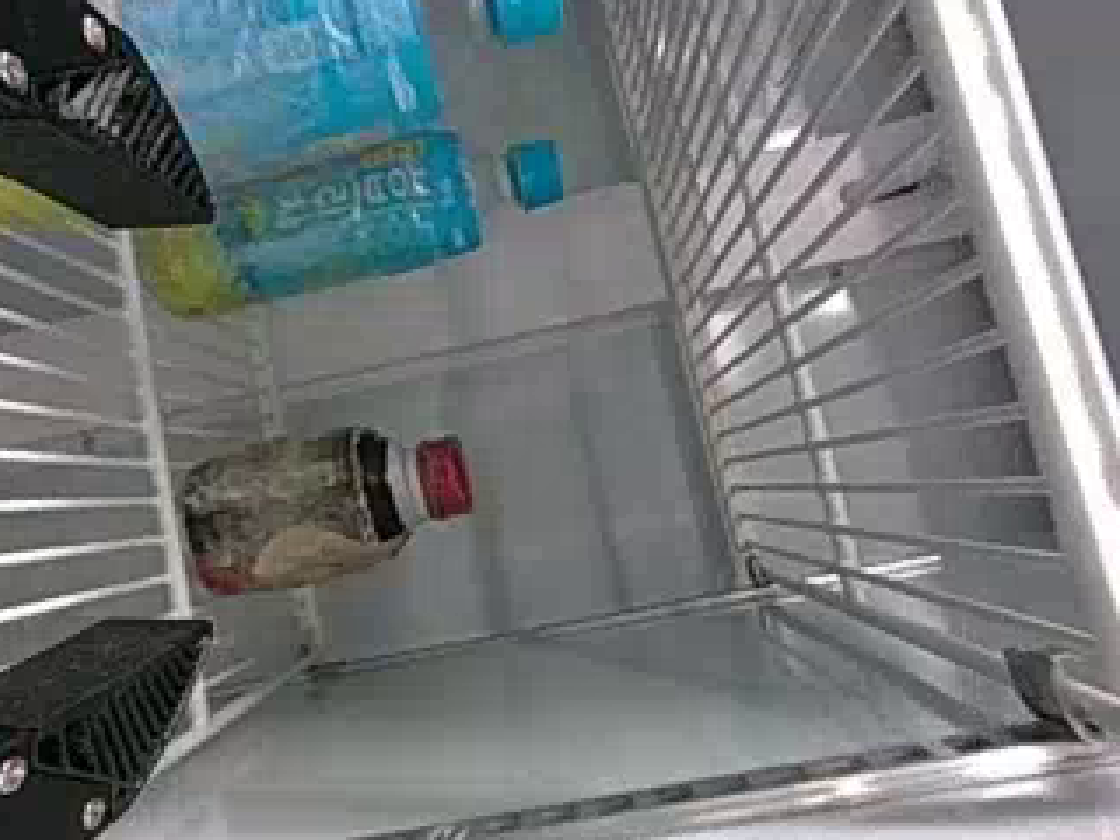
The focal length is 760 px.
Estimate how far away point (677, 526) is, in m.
0.503
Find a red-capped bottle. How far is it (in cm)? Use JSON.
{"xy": [306, 509], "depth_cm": 33.2}
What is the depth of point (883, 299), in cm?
50.6
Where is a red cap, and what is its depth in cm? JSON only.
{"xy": [439, 453], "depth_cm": 34.0}
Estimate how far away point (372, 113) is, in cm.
24.1
